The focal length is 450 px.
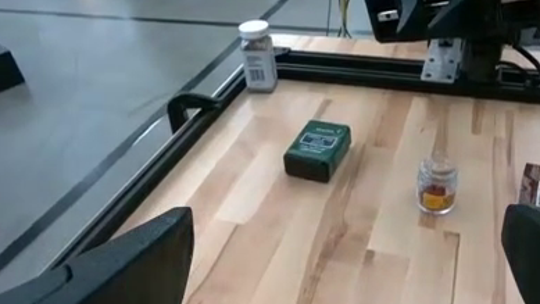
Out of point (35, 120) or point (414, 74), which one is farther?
point (35, 120)

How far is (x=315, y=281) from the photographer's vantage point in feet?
1.39

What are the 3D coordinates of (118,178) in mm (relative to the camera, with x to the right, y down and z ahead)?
(-664, 116, 2050)

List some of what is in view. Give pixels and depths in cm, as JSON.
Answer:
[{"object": "small jar", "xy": [439, 185], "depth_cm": 44.8}, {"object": "white bottle", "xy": [258, 56], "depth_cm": 69.6}, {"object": "green box", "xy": [315, 152], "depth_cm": 53.6}]

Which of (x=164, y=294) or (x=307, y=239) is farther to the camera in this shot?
(x=307, y=239)

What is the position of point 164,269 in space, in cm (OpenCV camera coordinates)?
(-2.1, 2.4, 9.2)

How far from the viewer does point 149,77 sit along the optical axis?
111.48 inches

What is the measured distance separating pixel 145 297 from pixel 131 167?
2.11 metres

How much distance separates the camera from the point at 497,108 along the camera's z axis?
611 millimetres

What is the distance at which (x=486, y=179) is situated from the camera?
1.644 ft

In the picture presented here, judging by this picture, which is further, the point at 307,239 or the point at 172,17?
the point at 172,17

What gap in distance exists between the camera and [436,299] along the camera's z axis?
389 millimetres

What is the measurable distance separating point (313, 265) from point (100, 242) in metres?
0.23

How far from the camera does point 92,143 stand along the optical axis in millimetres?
2314

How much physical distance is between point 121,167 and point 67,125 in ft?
1.92

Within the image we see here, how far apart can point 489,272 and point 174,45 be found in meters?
3.04

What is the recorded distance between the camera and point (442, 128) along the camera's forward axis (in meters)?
0.59

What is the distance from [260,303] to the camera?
0.41m
